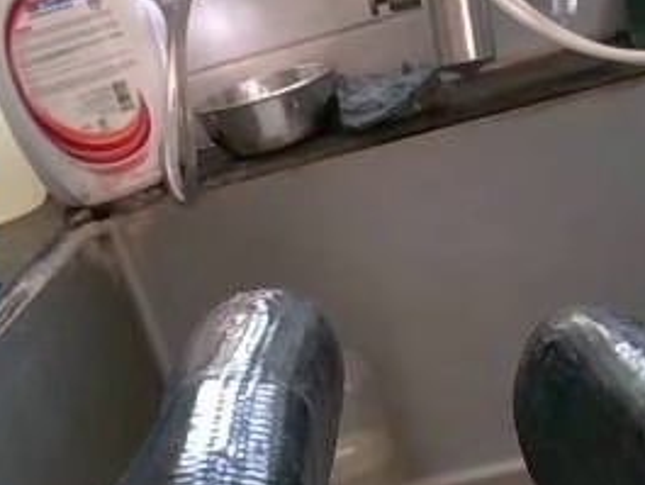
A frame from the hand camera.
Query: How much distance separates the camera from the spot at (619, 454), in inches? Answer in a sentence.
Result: The spot at (619, 454) sits 2.9 in from the camera.
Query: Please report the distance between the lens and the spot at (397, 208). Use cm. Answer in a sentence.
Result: The camera is separated from the spot at (397, 208) by 53.3 cm.
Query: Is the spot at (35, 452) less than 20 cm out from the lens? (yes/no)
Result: No
